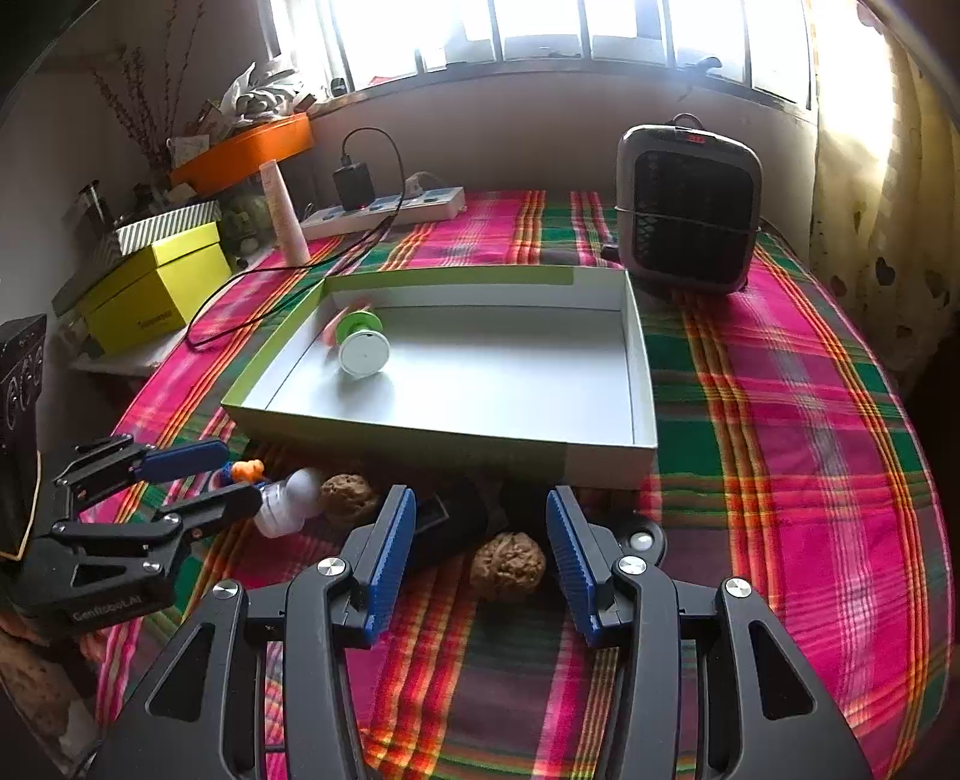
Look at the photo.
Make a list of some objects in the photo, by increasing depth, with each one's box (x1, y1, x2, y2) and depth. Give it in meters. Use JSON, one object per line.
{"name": "white plastic bottle", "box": [254, 469, 324, 538], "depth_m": 0.156}
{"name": "gray electric heater", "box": [617, 125, 762, 294], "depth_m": 0.207}
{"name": "shallow white green box", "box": [223, 266, 657, 489], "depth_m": 0.219}
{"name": "orange box", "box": [170, 113, 314, 197], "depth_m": 0.398}
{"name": "white power strip", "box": [301, 187, 466, 241], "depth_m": 0.414}
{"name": "black power adapter", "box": [333, 154, 376, 212], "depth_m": 0.437}

